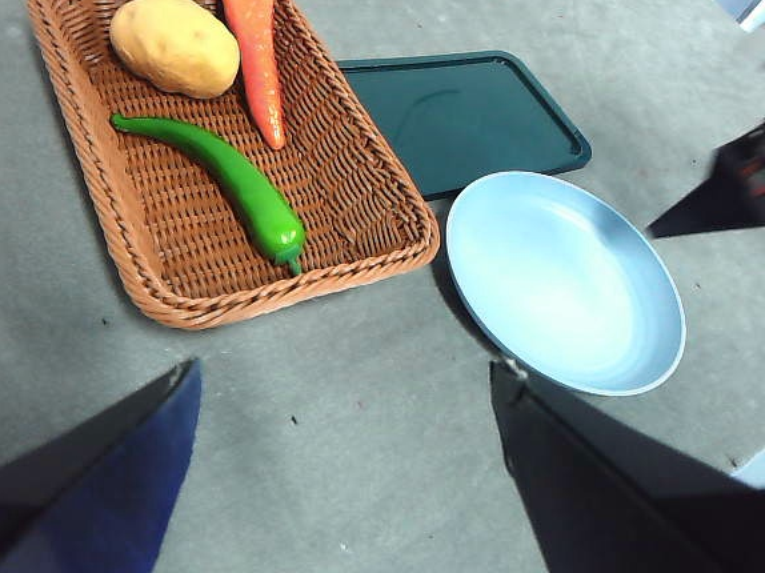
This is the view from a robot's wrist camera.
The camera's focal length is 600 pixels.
If this photo were rotated 360 degrees, which side would the potato be on, left or right?

Left

Which side of the carrot is its far side from the gripper, left or right, as the camera sees it?

Left

If the potato were moved to the opposite side of the gripper, would it then be to the left of the gripper from the camera's view?

No

To crop the potato out of the photo while keeping the pepper at (225, 179), which edge should you trim from: top or bottom?

Top

Relative to the carrot, is steering to the left a move away from or toward it?

Toward

